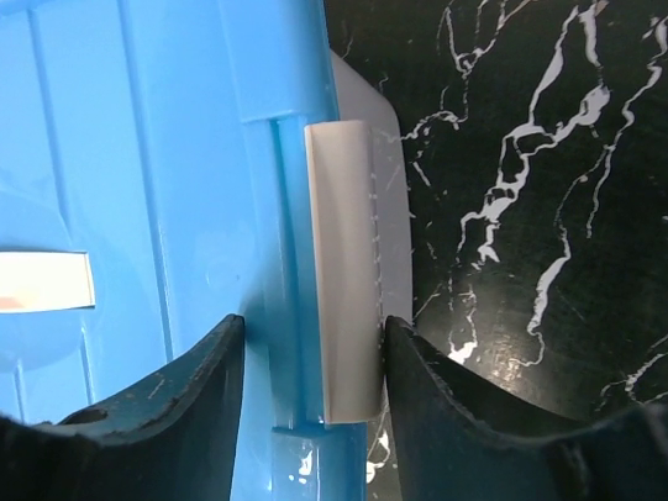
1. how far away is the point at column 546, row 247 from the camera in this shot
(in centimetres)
Around 27.7 cm
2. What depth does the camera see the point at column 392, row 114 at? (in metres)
Around 0.290 m
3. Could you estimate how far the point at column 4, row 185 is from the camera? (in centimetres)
Around 18.3 cm
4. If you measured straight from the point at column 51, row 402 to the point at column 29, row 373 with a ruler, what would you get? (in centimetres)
Around 1.6 cm
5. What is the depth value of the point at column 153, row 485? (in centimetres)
Around 6.2 cm
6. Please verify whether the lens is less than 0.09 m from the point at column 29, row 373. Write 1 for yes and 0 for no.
0
